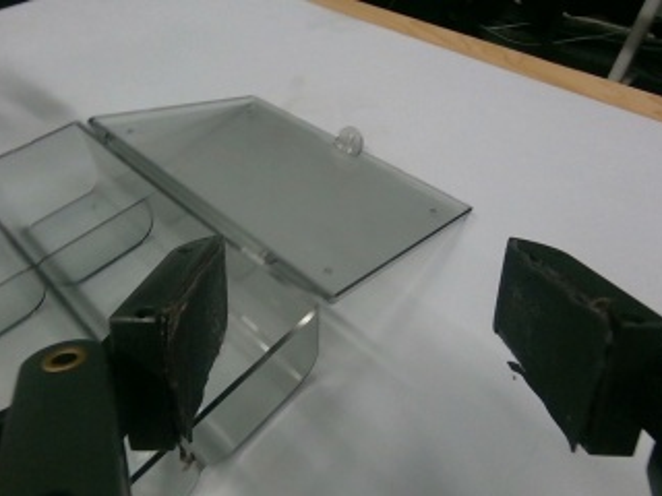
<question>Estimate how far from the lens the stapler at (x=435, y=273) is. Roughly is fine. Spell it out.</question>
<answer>No stapler visible</answer>
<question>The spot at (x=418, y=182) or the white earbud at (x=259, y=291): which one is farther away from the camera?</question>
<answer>White earbud not found</answer>
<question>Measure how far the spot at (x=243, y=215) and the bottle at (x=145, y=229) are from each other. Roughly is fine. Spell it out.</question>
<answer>Bottle not found</answer>
